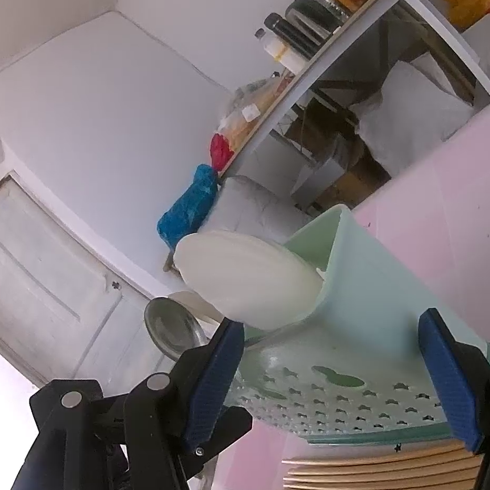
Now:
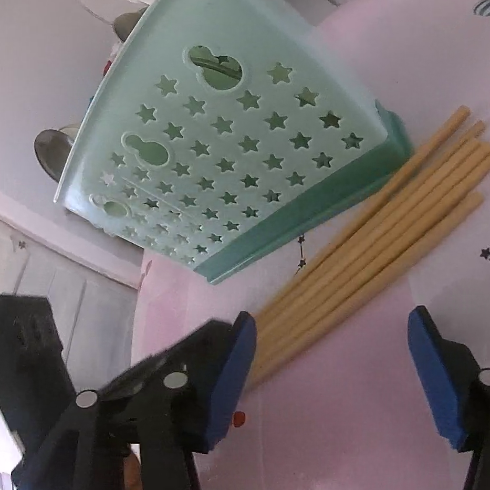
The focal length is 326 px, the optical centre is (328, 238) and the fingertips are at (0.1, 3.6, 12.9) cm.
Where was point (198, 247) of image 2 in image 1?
[304, 430]
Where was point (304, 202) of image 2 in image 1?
[405, 432]
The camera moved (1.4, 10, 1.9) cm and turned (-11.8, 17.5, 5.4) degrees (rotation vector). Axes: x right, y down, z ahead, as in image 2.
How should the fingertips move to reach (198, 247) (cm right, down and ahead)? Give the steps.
In image 1: (304, 430)
Lens distortion: too large to triangulate
Depth by eye ≈ 21.4 cm
Right of the camera ≈ -9.1 cm
Down from the camera ≈ 0.6 cm
Offset = (right, down, depth) - fingertips = (-9.1, 0.6, 21.4) - (0.1, 3.6, 12.9) = (-9.2, -3.0, 8.5) cm
Between the fingers? no
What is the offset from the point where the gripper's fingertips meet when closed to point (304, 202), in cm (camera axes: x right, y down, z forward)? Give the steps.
In image 1: (405, 432)
Lens distortion: too large to triangulate
Depth by eye ≈ 18.4 cm
Right of the camera = (x - centre x) × depth / focal length = (304 - 328) × 18.4 / 326 = -1.4 cm
Down from the camera = (y - centre y) × depth / focal length = (202 - 238) × 18.4 / 326 = -2.0 cm
Offset = (right, down, depth) - fingertips = (-1.4, -2.0, 18.4) - (0.1, 3.6, 12.9) = (-1.5, -5.6, 5.5) cm
Between the fingers? no
